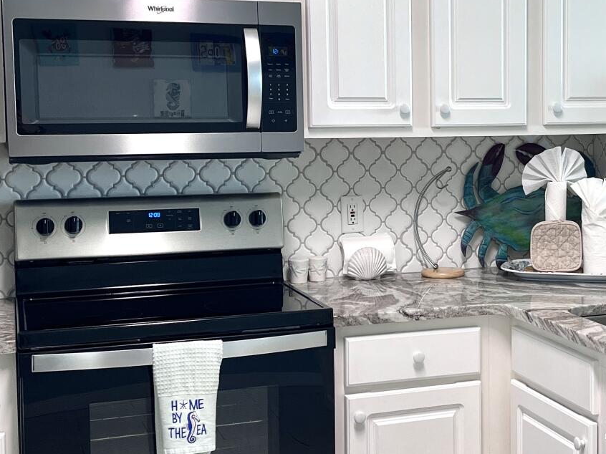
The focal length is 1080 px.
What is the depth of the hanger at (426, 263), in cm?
357.2
